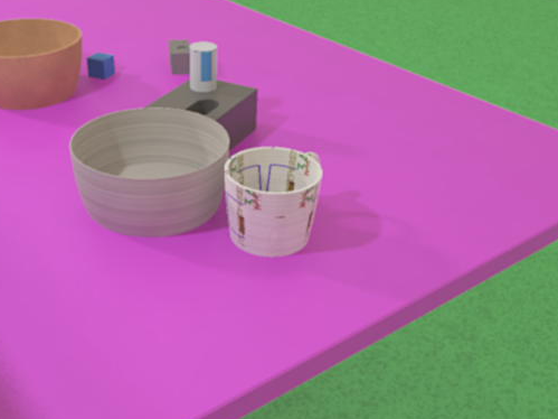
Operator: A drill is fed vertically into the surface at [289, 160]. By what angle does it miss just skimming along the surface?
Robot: 3°
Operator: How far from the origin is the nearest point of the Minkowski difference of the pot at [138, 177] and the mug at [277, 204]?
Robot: 0.5 in
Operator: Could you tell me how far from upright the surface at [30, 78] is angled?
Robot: 10°
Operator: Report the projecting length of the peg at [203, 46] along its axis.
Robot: 2.1 in
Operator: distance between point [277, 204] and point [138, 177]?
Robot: 8.9 in
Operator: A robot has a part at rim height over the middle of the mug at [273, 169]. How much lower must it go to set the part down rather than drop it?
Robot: 2.8 in
